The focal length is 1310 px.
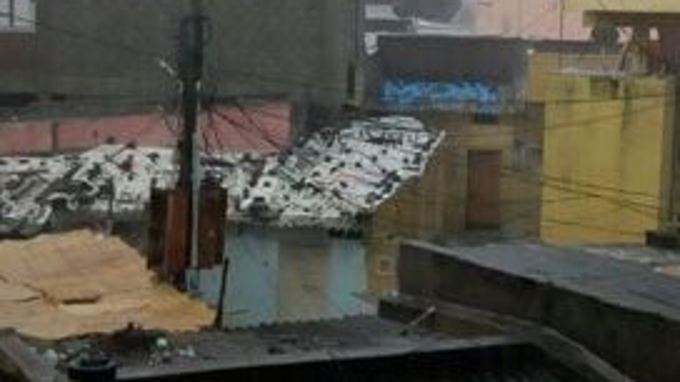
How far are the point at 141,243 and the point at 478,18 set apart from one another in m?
33.8

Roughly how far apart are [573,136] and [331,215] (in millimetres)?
5524

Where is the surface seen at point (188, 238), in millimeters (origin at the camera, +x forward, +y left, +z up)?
(16097, 1831, -575)

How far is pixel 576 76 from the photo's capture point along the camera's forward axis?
23436 millimetres

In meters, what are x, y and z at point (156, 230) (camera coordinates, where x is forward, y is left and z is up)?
(16.36, 2.26, -0.49)

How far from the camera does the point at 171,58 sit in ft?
96.7

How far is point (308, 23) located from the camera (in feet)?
96.9

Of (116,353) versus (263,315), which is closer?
(116,353)

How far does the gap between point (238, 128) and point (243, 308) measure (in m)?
5.14

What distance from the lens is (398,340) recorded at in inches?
355

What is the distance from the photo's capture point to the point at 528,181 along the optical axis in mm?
27602

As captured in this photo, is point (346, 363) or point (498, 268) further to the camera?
point (498, 268)

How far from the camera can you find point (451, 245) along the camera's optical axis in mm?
11430

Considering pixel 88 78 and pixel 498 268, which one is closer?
pixel 498 268

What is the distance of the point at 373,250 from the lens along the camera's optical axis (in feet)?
72.5

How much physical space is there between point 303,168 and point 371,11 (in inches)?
1046

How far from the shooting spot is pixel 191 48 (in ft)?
52.6

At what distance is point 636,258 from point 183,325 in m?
5.48

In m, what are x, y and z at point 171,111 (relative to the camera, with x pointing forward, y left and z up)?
(26.31, 3.35, 1.60)

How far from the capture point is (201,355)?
9.66m

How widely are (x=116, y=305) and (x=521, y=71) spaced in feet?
73.0

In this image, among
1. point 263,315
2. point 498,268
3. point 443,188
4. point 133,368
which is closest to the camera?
point 133,368

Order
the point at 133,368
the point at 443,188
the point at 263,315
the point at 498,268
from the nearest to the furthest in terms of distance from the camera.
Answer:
1. the point at 133,368
2. the point at 498,268
3. the point at 263,315
4. the point at 443,188
